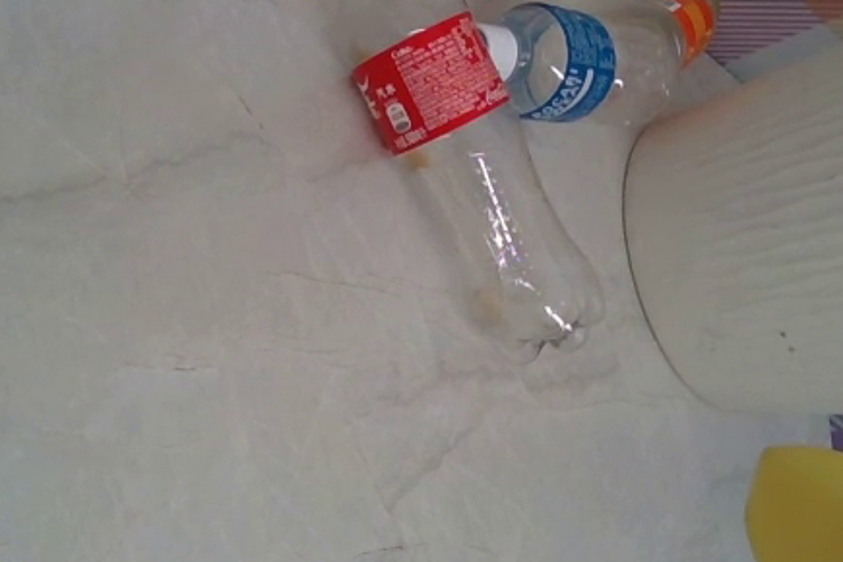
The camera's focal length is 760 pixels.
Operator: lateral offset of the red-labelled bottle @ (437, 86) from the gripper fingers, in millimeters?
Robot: 33 mm to the right.
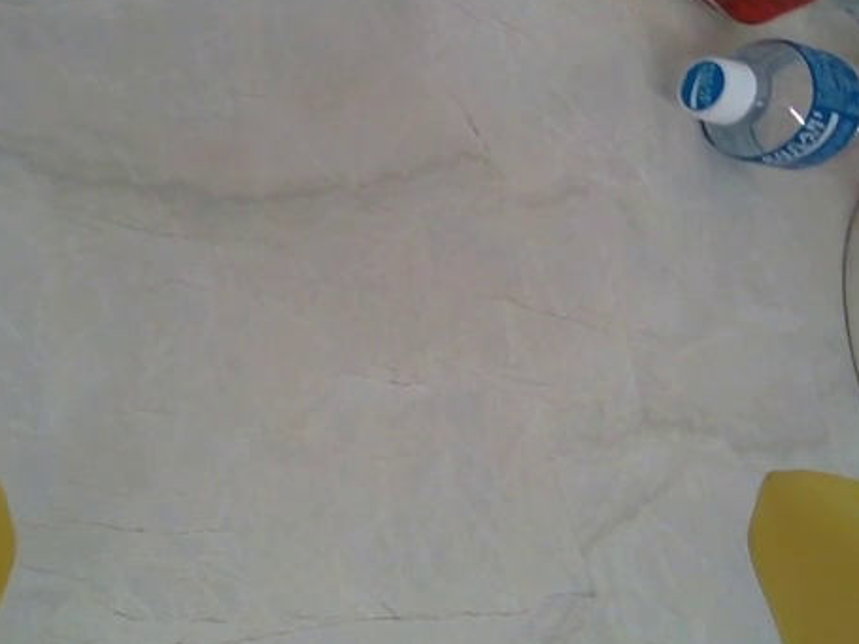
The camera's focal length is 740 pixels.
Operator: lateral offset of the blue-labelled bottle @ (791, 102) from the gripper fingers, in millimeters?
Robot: 203 mm to the right.
